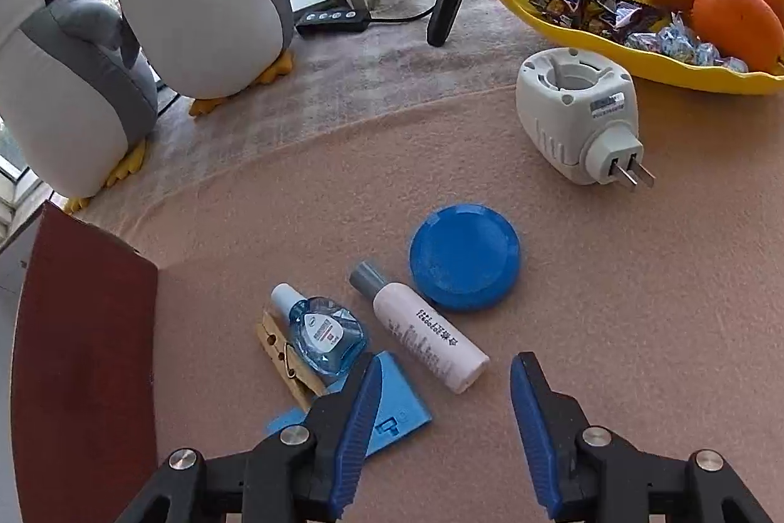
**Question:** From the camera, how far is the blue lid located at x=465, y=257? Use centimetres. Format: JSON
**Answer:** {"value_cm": 17.0}

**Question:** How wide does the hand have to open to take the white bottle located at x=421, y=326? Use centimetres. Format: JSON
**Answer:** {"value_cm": 2.0}

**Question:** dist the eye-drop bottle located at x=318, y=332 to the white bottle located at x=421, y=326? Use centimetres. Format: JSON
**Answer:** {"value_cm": 4.8}

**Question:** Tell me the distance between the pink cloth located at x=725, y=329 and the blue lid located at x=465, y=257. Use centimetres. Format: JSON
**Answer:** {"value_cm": 13.3}

